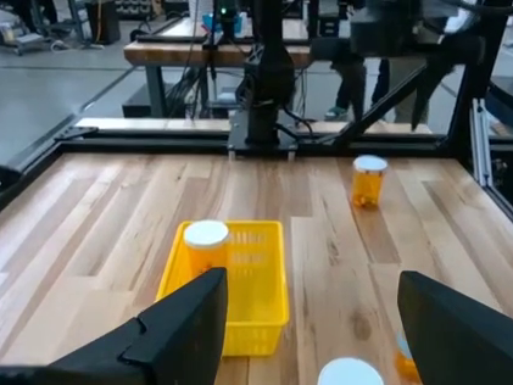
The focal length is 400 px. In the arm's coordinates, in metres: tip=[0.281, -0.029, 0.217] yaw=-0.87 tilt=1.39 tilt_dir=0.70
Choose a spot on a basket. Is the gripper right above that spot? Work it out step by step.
Basket: pixel (245, 303)
Going straight down, the gripper lands: below the image
Gap right in the image ≈ -0.048 m
Gap up in the image ≈ 0.230 m
Image right, in the arm's axes = (cos(yaw), sin(yaw)) = (cos(-0.87), sin(-0.87)) = (0.645, -0.764)
Image up, in the arm's axes = (-sin(yaw), cos(yaw)) = (0.764, 0.645)
Move = gap right * image right + gap up * image up = -0.048 * (0.645, -0.764) + 0.230 * (0.764, 0.645) = (0.145, 0.185) m
New position = tip + move = (0.281, -0.029) + (0.145, 0.185) = (0.426, 0.156) m
Length of the move = sqrt(0.145^2 + 0.185^2) = 0.235 m
Lined up (within 0.02 m)? 0.235 >= 0.02, so no
